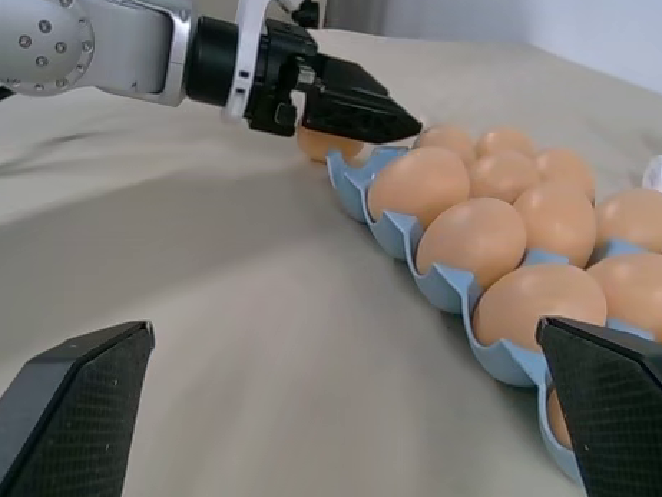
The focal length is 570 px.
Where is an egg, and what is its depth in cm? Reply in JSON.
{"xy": [533, 292], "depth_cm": 20.8}
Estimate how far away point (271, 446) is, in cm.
18.8
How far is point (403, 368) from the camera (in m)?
0.23
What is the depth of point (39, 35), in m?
0.27
